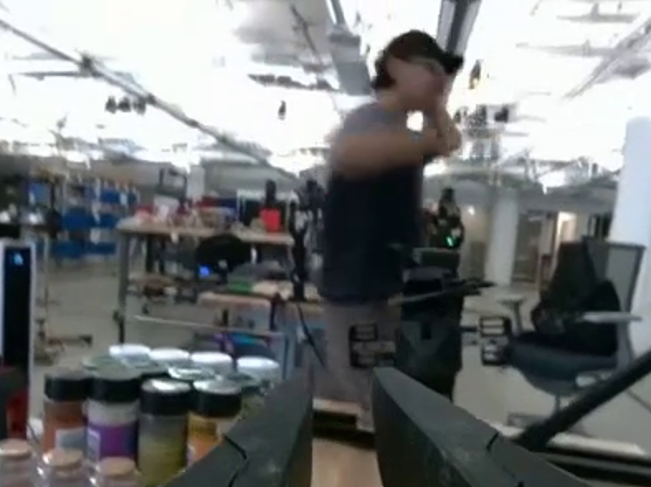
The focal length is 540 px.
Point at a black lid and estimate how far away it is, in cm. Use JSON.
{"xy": [68, 383], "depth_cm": 47.7}
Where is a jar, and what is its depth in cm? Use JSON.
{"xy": [164, 392], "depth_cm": 46.2}
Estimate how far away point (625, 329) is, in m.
2.663
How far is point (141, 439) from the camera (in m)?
0.468
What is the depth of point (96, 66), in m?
5.011
